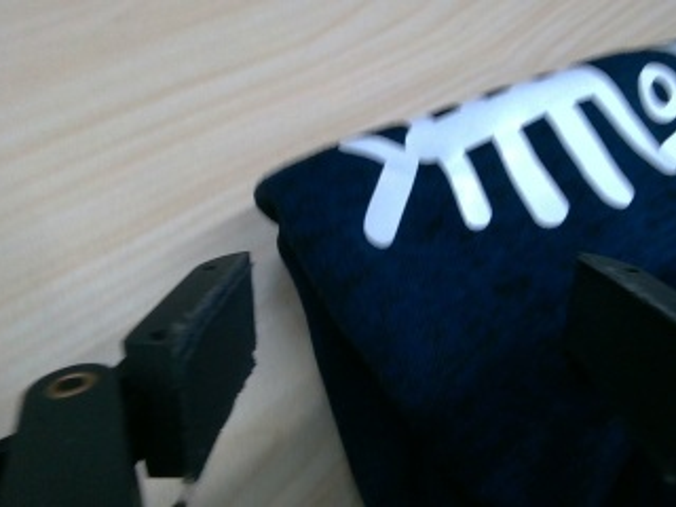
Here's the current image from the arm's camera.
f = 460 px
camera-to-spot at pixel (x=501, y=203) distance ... 161 millimeters
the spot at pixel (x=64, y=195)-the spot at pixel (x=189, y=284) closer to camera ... the spot at pixel (x=189, y=284)
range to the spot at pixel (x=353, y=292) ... 132 millimeters
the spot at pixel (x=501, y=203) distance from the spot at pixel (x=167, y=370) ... 131 millimeters
